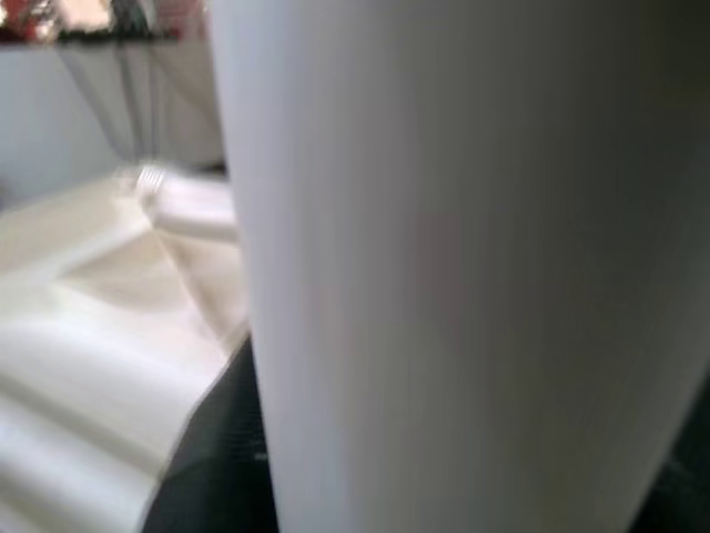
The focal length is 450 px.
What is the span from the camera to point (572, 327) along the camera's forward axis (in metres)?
0.050

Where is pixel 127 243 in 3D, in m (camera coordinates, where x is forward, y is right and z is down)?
(0.377, -0.196, -0.018)

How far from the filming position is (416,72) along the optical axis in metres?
0.040

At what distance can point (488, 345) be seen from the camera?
5.0cm

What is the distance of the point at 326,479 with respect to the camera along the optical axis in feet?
0.202

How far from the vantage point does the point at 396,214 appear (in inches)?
1.78

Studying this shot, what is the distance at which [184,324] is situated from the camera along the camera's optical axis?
10.89 inches

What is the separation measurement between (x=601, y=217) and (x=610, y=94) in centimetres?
1.2

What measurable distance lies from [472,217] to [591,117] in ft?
0.045

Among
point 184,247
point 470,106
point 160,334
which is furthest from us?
point 184,247

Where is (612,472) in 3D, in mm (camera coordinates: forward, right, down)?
(60, 34, 28)

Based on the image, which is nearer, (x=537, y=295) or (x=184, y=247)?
(x=537, y=295)

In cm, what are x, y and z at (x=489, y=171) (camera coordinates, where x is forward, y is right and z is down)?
(4.2, 1.3, -0.9)

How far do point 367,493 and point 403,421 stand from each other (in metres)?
0.014

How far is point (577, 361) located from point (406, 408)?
2.1cm

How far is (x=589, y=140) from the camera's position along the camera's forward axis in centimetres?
4.1

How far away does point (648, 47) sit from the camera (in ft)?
0.126

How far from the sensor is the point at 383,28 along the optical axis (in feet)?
0.128

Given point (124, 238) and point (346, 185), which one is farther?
point (124, 238)

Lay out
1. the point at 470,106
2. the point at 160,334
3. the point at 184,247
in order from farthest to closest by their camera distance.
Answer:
the point at 184,247, the point at 160,334, the point at 470,106

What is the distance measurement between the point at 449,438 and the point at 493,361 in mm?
12

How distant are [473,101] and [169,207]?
16.87 inches

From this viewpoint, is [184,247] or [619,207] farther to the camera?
[184,247]
